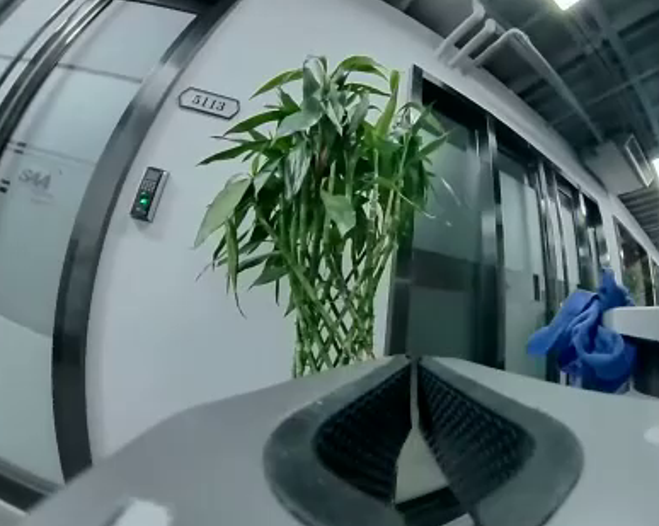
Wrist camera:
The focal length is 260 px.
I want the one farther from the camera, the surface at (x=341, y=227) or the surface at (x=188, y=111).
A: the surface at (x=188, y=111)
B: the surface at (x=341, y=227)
A
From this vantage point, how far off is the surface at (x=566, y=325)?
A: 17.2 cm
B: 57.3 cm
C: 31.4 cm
A
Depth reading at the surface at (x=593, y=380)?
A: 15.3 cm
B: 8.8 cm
A
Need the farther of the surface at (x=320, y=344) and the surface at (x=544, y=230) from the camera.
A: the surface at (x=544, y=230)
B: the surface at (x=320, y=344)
A
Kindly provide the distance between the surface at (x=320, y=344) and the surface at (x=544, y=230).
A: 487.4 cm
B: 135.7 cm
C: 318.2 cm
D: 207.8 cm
D
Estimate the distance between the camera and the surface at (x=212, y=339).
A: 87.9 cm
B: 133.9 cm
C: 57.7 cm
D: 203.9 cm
A
